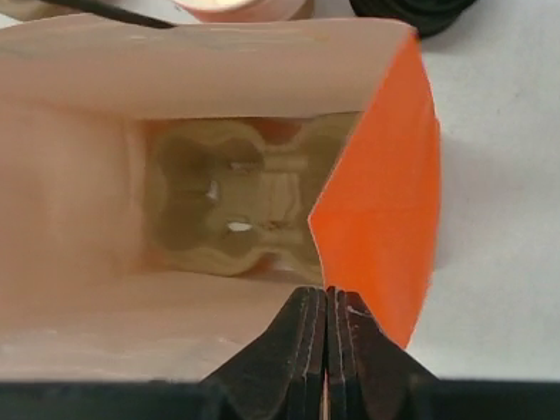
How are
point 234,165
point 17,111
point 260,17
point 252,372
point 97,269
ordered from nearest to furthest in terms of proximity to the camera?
point 252,372 < point 17,111 < point 260,17 < point 97,269 < point 234,165

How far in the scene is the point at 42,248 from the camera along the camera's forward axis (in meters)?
0.310

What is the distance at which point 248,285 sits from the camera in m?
0.374

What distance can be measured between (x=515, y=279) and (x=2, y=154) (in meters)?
0.337

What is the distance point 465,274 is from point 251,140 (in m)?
0.185

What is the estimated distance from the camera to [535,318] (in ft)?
1.303

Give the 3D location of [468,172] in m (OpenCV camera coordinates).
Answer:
(0.138, -0.027, 0.402)

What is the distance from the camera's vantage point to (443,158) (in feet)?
1.331

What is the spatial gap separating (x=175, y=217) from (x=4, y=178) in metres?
0.135

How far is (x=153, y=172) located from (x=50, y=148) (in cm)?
9.2

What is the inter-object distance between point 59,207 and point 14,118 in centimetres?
5.8

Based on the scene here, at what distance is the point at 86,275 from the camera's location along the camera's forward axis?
34.1 cm

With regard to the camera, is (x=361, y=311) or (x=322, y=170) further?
(x=322, y=170)

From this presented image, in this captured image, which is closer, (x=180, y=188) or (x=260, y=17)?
(x=260, y=17)

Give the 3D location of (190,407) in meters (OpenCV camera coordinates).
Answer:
(-0.005, 0.011, 0.033)

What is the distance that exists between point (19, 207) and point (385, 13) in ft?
0.801

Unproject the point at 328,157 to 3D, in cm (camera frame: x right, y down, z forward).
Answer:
(3.2, -3.4, 36.4)

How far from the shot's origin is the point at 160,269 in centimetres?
39.5

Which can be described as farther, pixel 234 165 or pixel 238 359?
pixel 234 165

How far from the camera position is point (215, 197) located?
39.9 centimetres

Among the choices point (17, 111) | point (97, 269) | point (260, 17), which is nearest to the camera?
point (17, 111)

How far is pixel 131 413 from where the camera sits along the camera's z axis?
33 mm

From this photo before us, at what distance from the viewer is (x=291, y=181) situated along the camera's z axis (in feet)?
1.224
